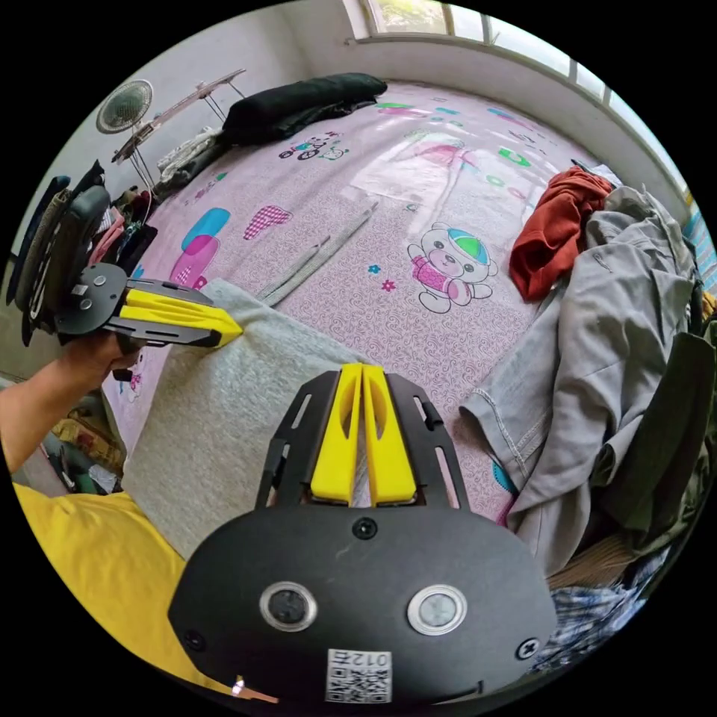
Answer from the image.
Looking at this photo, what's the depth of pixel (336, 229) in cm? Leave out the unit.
26.0
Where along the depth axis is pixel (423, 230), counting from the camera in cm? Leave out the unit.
24.7
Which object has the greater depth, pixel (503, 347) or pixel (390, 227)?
pixel (390, 227)
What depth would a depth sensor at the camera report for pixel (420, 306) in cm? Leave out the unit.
22.8
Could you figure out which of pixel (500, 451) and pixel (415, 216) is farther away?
pixel (415, 216)
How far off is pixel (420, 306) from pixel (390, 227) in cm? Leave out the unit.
13.0
